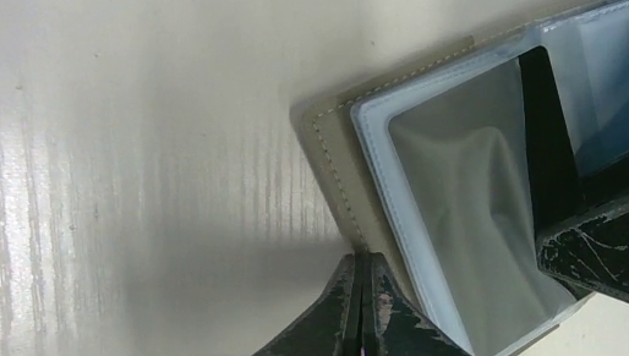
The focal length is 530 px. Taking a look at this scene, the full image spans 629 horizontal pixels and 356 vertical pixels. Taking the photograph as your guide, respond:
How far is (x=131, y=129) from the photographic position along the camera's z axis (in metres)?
0.13

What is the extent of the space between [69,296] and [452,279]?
10.1 centimetres

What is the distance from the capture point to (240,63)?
13.8 cm

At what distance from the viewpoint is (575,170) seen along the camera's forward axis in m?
0.16

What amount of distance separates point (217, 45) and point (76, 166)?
0.04 meters

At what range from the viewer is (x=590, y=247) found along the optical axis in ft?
0.45

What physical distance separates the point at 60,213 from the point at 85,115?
23 millimetres

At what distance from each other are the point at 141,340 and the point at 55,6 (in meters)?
0.08

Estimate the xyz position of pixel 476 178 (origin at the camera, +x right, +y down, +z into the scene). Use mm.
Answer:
(49, 0, 155)

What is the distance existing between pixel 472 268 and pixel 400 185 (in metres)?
0.04

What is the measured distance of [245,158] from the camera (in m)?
0.14

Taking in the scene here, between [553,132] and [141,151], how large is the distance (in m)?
0.12

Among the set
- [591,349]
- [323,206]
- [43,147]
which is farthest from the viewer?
[591,349]

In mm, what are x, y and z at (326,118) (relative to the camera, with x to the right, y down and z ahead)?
(3, -16, 146)

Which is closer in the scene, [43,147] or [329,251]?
[43,147]

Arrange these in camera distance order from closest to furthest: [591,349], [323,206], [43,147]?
[43,147] → [323,206] → [591,349]

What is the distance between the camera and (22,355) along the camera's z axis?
12.5 cm

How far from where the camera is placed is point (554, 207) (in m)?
0.16

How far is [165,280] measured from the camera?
0.14 metres

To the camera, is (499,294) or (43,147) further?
(499,294)

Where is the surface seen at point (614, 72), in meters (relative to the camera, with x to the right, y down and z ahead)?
(0.094, -0.033, 0.158)

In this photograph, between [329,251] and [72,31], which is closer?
[72,31]

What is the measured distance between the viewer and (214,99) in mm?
136
